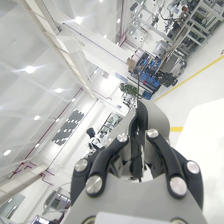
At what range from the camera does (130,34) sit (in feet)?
20.095

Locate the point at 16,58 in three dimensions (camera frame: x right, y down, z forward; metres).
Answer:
(-3.055, -1.813, 4.432)

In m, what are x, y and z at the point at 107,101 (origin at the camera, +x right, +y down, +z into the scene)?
(-0.199, -0.697, 7.261)

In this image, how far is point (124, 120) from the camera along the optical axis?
109 mm

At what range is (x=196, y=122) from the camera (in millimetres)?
489

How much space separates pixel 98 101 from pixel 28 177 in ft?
16.582

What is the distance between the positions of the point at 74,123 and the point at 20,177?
3.302m

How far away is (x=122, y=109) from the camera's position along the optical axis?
7.063 metres

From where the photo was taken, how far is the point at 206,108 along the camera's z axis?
476 mm

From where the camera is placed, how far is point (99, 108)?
7.430 m

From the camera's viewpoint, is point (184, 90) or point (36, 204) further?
point (36, 204)

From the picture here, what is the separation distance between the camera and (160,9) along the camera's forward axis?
3.200 metres

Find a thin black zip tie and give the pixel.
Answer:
(138, 86)

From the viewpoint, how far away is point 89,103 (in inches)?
300.32

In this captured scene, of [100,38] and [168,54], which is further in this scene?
[100,38]

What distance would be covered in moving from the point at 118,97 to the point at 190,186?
7075 mm

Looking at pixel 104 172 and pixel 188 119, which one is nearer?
pixel 104 172

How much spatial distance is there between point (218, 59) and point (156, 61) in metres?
2.799
